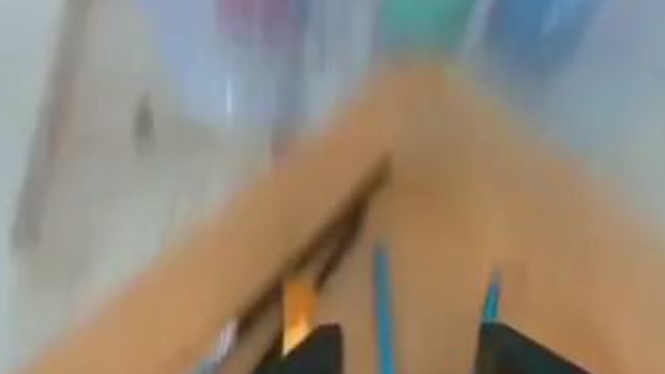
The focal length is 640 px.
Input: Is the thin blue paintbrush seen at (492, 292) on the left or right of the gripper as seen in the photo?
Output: Right.
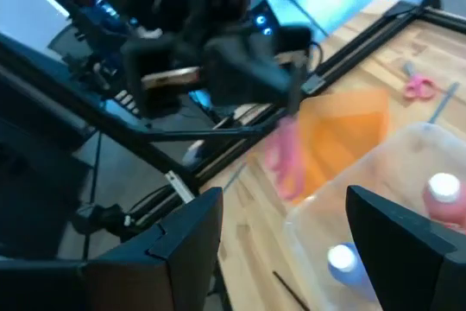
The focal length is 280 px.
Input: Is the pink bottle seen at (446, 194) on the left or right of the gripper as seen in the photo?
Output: Right.
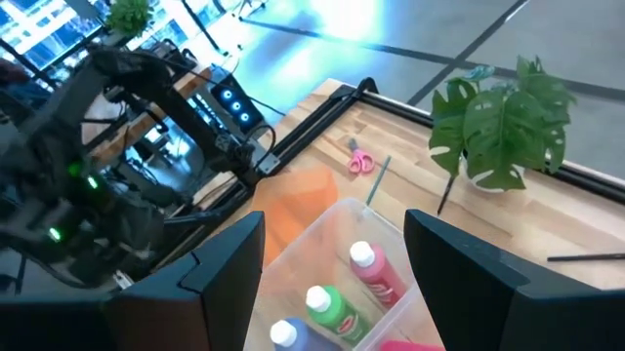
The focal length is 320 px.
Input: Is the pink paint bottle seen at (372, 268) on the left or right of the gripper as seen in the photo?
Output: Right.
